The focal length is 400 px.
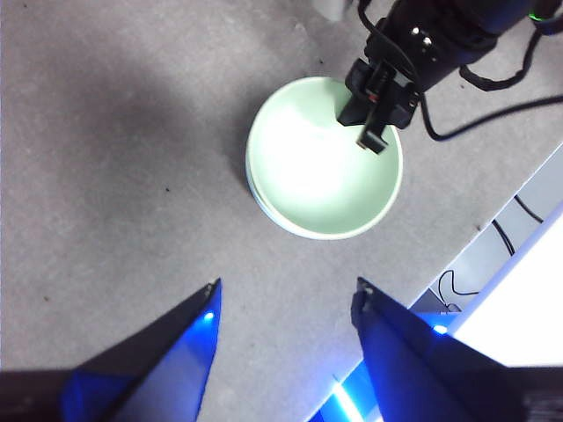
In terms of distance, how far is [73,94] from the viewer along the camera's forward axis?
40.5cm

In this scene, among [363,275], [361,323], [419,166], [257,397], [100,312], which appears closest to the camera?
[257,397]

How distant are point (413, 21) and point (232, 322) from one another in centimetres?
30.0

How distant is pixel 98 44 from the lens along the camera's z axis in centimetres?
41.7

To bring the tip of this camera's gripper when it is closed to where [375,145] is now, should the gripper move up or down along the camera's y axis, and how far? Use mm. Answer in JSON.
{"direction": "up", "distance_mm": 80}

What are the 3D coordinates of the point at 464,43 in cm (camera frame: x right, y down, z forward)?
(11.8, -11.2, 26.8)

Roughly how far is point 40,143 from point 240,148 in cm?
19.4

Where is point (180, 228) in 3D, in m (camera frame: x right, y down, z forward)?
(-0.107, 0.016, 0.398)

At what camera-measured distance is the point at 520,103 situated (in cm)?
47.6

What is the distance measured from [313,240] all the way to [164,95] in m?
0.217

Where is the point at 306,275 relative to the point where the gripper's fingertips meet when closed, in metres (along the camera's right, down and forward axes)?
(0.019, 0.039, 0.275)

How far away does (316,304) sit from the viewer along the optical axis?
0.404 meters

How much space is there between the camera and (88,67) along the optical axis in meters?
0.412

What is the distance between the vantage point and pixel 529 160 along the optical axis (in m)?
0.465

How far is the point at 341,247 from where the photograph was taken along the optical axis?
0.417m

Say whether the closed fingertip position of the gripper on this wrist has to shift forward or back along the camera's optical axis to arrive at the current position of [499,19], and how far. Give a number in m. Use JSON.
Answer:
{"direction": "forward", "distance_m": 0.110}

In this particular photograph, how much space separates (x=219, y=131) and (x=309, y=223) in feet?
0.453

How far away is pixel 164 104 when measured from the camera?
1.366 feet

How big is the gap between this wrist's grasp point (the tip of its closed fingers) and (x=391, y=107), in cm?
22.3

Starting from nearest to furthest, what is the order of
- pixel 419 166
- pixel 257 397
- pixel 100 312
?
pixel 257 397 → pixel 100 312 → pixel 419 166

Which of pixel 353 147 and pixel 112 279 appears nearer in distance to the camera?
pixel 112 279

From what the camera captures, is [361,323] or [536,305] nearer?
[361,323]

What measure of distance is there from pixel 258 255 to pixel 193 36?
24.7 cm

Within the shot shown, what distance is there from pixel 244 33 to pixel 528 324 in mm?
443

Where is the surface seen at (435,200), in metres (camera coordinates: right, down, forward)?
(0.162, -0.013, 0.441)

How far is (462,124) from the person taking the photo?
461 millimetres
